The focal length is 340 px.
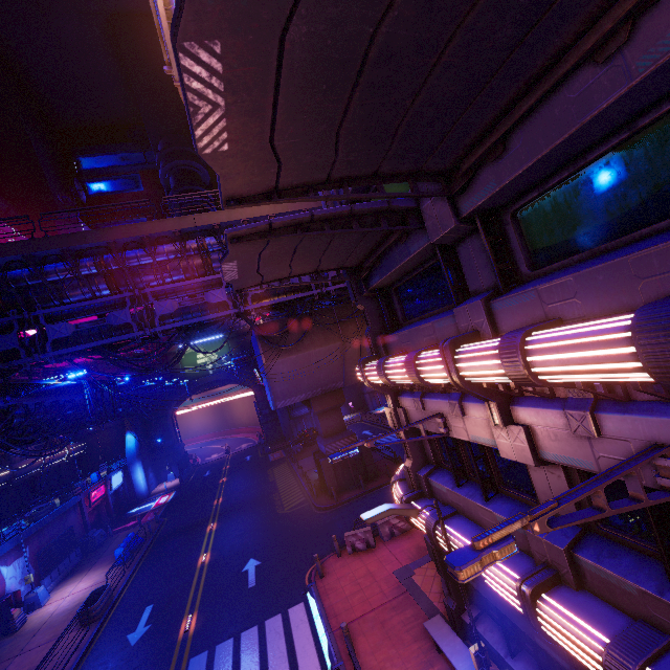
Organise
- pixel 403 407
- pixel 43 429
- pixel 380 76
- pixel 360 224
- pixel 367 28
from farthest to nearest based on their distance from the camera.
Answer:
pixel 43 429 → pixel 403 407 → pixel 360 224 → pixel 380 76 → pixel 367 28

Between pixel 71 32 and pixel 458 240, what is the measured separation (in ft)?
244

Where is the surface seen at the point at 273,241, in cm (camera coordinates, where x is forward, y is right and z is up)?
(716, -131, 200)

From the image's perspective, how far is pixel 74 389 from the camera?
19234 mm

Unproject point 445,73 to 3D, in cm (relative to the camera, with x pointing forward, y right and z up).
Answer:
(384, 126, 299)

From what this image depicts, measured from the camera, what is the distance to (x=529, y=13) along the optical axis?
3322 mm

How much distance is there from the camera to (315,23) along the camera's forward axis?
2834mm

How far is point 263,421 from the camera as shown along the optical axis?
51938mm

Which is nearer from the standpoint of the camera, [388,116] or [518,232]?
[388,116]

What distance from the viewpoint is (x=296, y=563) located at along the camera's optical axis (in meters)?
18.2

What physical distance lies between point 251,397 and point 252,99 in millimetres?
66035

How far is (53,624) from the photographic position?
19031mm

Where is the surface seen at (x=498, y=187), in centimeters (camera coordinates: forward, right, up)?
(543, 265, 238)

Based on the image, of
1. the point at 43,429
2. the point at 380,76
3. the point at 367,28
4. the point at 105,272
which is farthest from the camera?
the point at 43,429

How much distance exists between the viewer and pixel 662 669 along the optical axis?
14.6 feet

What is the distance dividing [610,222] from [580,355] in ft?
7.19

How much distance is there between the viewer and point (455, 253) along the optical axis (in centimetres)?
755

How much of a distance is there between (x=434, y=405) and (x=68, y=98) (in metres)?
84.1

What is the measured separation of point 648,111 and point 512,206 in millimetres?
2096

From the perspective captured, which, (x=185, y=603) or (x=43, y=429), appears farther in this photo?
(x=43, y=429)

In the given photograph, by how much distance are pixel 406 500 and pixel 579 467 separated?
6.54m

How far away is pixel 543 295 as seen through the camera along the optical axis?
518 centimetres

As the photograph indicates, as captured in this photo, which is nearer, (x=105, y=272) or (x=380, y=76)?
(x=380, y=76)
